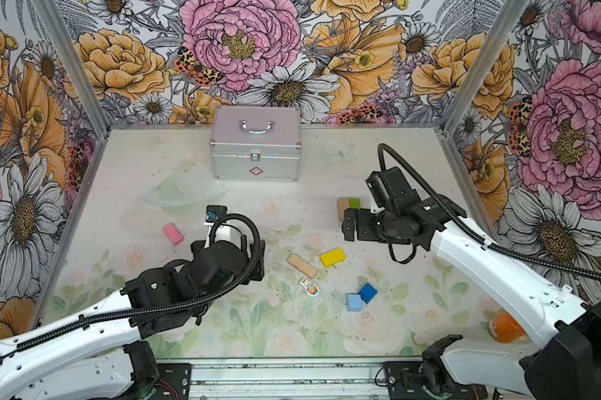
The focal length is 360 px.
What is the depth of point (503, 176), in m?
1.01
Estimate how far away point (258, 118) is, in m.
1.02
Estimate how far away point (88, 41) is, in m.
1.03
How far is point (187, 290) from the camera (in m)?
0.54
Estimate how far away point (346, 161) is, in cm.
116.2
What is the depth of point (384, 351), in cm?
80.1
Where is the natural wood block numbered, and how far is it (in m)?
(305, 267), 0.913 m
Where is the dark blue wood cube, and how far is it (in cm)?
(367, 292), 86.0 cm
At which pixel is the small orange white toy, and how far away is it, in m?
(312, 289), 0.870 m
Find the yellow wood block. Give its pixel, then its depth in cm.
(335, 257), 93.6 cm
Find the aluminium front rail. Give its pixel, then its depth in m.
(352, 395), 0.748 m
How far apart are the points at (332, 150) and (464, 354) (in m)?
0.68
